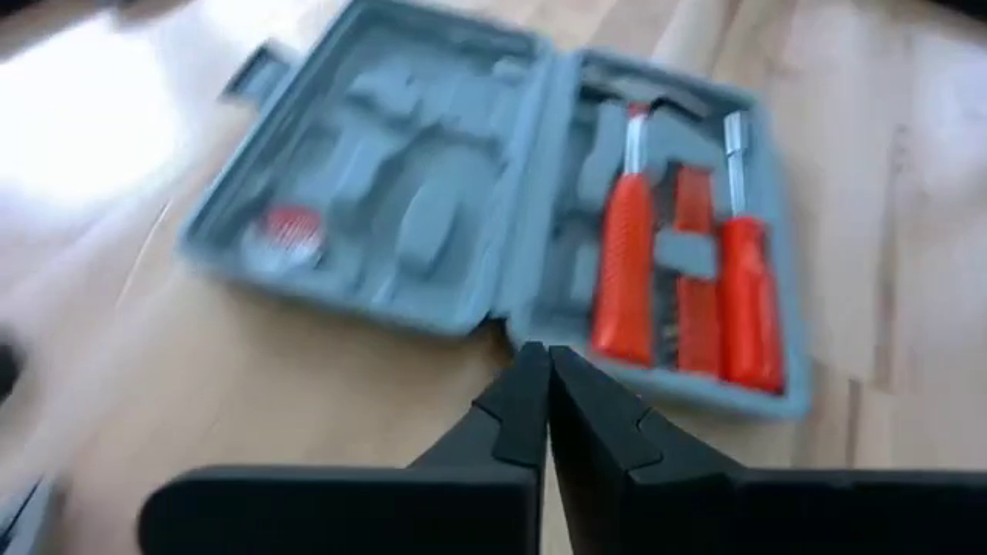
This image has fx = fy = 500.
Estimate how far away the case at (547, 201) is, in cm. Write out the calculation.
True span ≈ 25.2 cm
Endpoints: (257, 121), (794, 270)
Span in pixels = √((794 − 257)² + (270 − 121)²) = 557 px
Distance = focal length × true span / span in pixels = 500 × 25.2 / 557 = 22.6 cm
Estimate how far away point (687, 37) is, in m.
0.356
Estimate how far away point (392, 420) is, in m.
0.187
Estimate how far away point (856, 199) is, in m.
0.294
